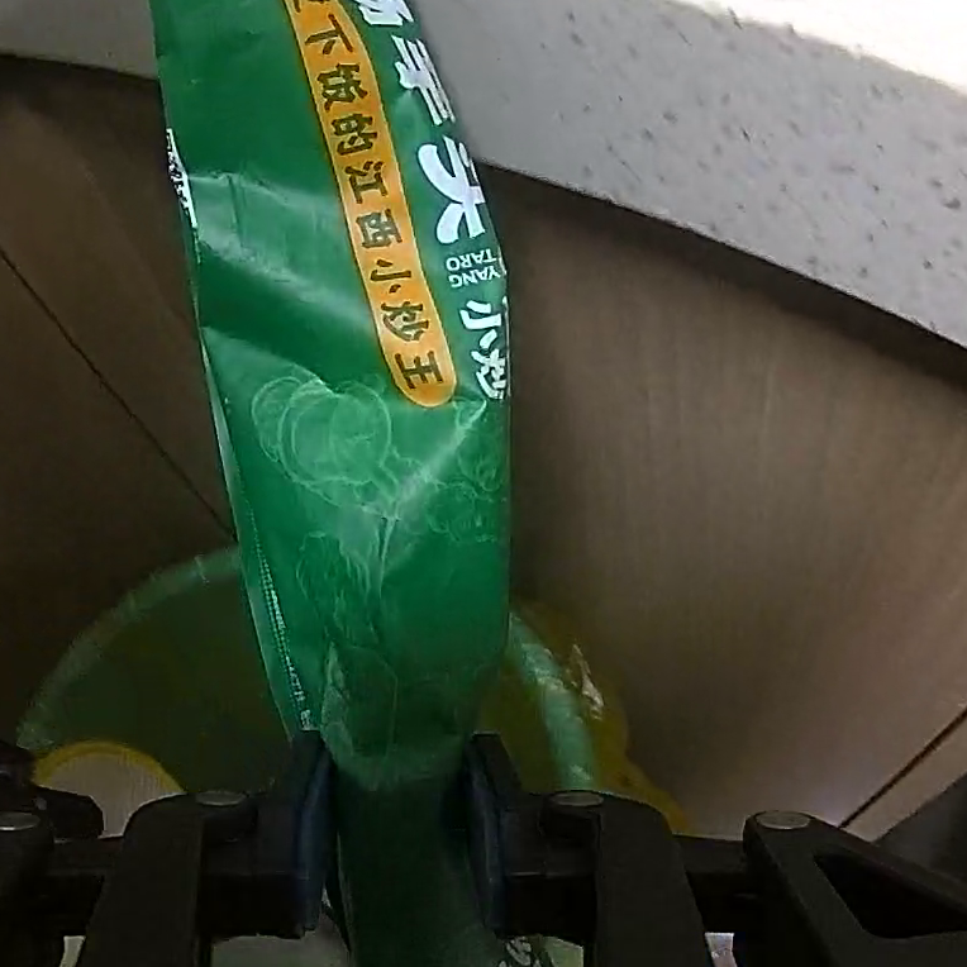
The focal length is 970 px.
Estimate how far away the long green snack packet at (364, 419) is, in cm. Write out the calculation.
Physical size ≈ 4.0 cm
Edge pixels: (217, 445), (509, 395)
Size in pixels = √((509 − 217)² + (445 − 395)²) = 296 px
Depth = focal length × physical size ÷ size in pixels = 970 × 4.0 ÷ 296 = 13.1 cm
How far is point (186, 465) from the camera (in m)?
0.509
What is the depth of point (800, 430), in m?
0.227
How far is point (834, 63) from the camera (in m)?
0.132
